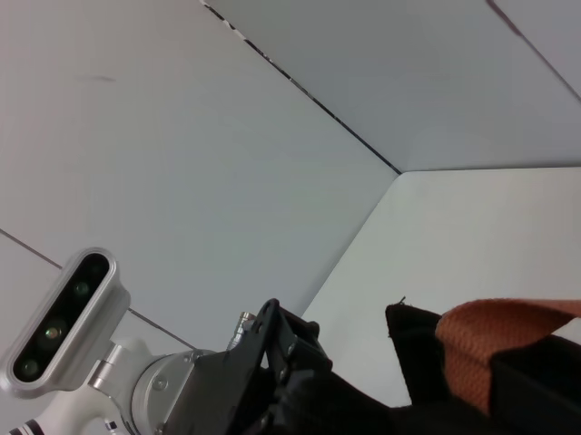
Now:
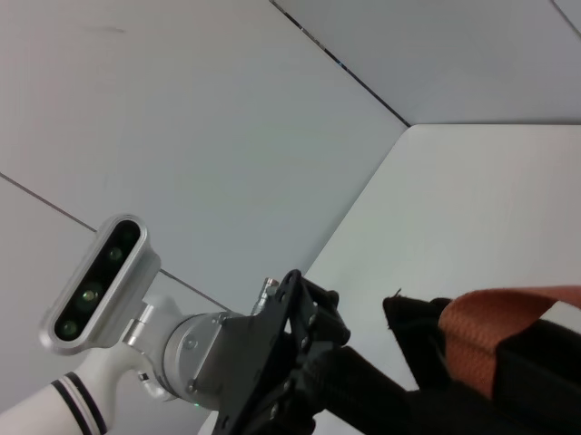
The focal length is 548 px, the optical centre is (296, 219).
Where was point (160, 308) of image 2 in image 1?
[129, 349]
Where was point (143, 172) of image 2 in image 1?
[132, 221]
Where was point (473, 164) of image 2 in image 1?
[464, 207]
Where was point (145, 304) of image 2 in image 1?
[113, 343]
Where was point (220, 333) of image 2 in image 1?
[192, 372]
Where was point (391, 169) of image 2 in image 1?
[384, 216]
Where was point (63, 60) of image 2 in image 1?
[53, 110]
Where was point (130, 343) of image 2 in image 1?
[96, 385]
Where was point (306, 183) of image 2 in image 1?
[298, 231]
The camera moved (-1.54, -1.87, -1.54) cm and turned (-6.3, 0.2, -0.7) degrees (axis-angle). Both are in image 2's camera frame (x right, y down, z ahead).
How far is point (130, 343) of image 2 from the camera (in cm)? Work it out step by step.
In image 1: (96, 385)
Lens distortion: small
Without the rotation = (96, 385) rotated by (6.3, -0.2, 0.7) degrees = (98, 319)
Shift in x = 98 - 130 = -32 px
Pixels from centre = 98 - 296 = -198 px
Depth = (focal length × move right - pixels from centre × move ahead) / shift = (548 × (-1.54) - (-198) × (-1.54)) / (-32) = (-843.92 - 304.92) / (-32) = -1148.84 / (-32) = 35.9 cm
